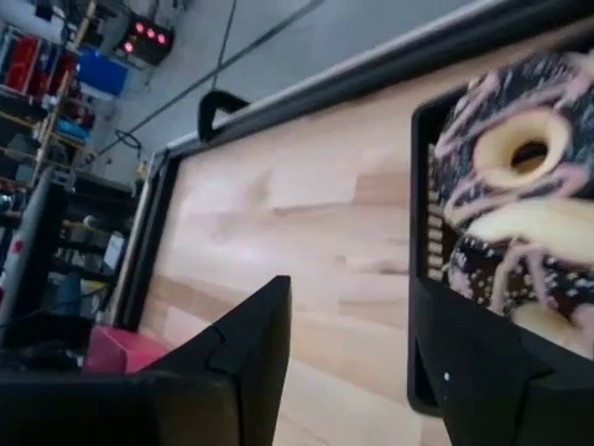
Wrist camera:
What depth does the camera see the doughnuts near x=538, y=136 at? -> 152 millimetres.
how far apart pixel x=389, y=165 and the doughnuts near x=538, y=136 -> 150 millimetres.
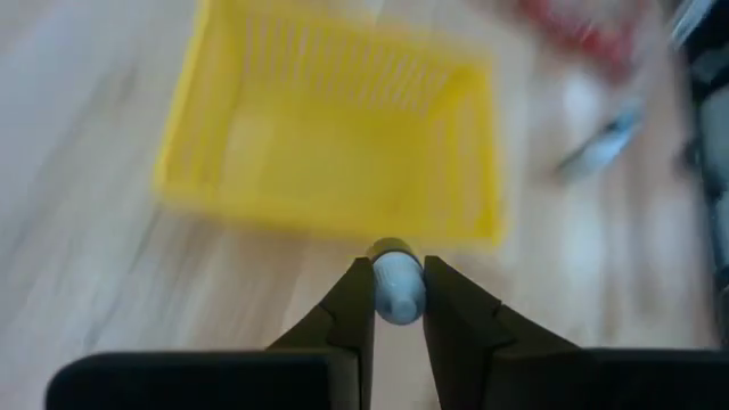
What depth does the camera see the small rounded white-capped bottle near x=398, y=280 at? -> 92 millimetres.
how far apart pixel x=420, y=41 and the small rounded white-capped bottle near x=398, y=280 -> 157 millimetres.
